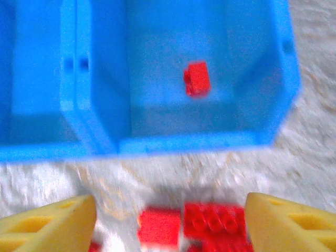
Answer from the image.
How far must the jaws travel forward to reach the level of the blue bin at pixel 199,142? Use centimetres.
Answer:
9.4
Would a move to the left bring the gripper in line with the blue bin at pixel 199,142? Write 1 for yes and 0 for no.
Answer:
0
